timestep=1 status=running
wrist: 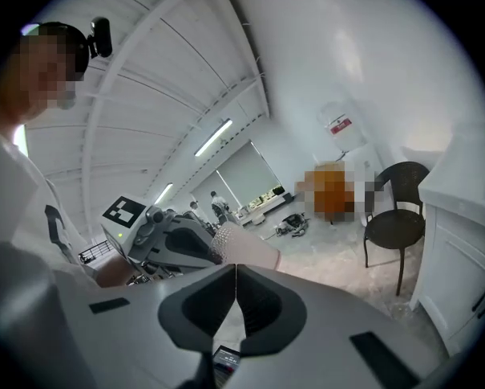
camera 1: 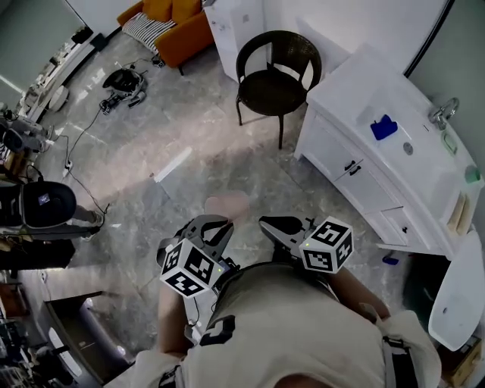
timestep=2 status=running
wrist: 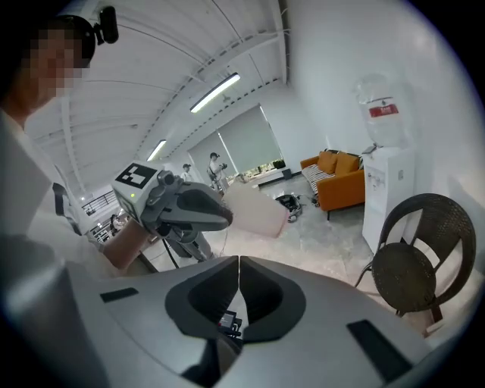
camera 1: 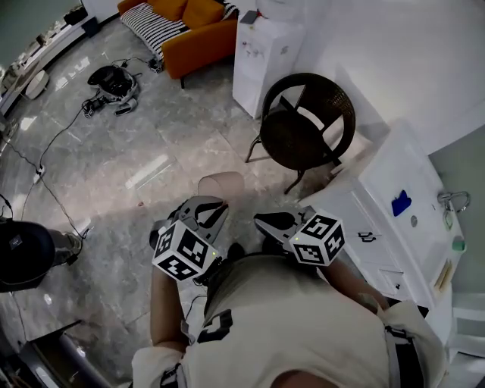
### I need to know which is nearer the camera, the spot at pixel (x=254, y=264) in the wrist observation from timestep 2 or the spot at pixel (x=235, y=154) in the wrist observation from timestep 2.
the spot at pixel (x=254, y=264) in the wrist observation from timestep 2

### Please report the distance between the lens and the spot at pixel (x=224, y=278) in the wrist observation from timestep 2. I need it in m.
0.08 m

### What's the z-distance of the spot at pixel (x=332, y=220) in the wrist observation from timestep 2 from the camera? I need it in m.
1.23 m

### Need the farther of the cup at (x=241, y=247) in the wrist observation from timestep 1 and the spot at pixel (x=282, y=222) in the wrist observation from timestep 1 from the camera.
the spot at pixel (x=282, y=222) in the wrist observation from timestep 1

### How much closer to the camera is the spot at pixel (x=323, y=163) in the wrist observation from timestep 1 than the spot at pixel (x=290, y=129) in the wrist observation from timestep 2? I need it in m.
0.52 m

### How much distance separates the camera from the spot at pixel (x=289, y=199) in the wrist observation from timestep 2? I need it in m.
2.01 m

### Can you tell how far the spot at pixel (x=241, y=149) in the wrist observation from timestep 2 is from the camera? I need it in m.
3.86 m

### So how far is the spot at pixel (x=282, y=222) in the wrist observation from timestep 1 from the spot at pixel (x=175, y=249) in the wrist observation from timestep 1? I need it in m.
2.59 m

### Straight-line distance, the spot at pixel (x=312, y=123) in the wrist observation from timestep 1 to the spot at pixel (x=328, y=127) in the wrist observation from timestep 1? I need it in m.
1.07 m

